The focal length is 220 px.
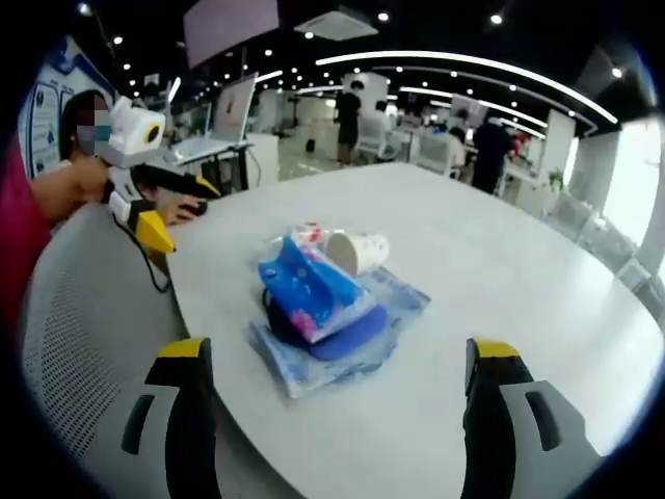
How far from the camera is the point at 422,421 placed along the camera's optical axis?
15.8cm

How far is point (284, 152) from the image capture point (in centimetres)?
472.9

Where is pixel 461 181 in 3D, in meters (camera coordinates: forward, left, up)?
(2.506, -1.657, 0.845)

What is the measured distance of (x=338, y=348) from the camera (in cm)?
22.6

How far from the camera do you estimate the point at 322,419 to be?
163mm

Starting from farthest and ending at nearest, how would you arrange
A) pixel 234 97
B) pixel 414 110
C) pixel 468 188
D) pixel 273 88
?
pixel 273 88, pixel 414 110, pixel 468 188, pixel 234 97

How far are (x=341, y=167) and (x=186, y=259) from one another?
12.185 ft

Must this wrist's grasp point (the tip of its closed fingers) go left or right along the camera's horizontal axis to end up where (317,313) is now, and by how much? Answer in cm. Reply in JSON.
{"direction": "left", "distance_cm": 3.2}

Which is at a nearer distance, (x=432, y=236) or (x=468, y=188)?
(x=432, y=236)

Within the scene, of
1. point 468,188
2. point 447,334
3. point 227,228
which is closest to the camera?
point 447,334

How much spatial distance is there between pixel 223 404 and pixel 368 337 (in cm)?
18.1

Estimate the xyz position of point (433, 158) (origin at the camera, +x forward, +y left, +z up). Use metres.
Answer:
(2.405, -1.203, 1.075)

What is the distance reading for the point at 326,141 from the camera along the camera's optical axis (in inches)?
177.10

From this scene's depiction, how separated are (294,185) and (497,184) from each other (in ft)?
8.449

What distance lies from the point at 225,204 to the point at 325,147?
4.482m

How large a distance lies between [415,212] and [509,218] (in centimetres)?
45.2

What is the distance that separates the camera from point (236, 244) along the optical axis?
0.394 m

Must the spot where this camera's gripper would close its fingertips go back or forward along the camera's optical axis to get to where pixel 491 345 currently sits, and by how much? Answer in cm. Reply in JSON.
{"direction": "back", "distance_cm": 4.7}

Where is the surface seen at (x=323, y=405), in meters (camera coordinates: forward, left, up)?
(0.176, 0.013, -0.159)

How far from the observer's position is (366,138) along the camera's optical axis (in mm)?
2908

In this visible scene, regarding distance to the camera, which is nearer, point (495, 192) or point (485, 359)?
point (485, 359)

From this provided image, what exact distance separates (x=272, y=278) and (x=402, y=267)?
22.2cm

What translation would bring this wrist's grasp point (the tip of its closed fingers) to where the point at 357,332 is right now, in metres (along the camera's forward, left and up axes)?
(0.117, -0.013, -0.047)

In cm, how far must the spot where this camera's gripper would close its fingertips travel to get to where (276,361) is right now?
11.1

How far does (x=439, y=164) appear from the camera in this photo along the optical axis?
7.747 feet

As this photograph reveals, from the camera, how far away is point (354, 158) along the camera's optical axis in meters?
3.444

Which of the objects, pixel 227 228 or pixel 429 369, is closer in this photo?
pixel 429 369
